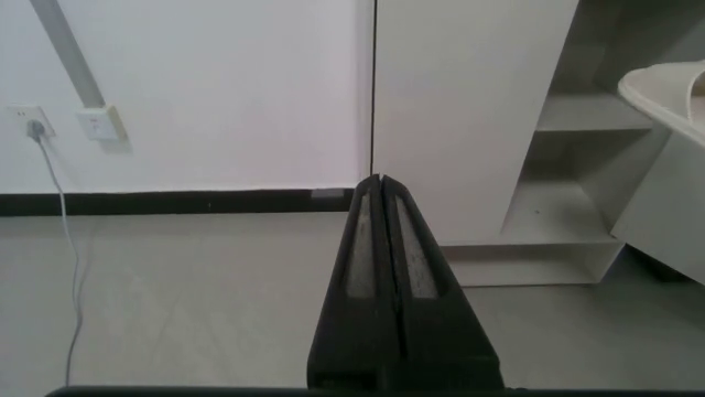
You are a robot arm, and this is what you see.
Behind the spot at pixel column 495, row 40, at a greater camera distance, sits the spot at pixel column 604, row 65, by 9.3 inches.
The camera is separated from the spot at pixel column 196, row 214 by 33.8 inches.
Measured from the camera, the grey floor @ column 198, row 298 is 27.8 inches away.
Along the camera's viewing axis, the spot at pixel column 545, row 220 is 26.9 inches out.
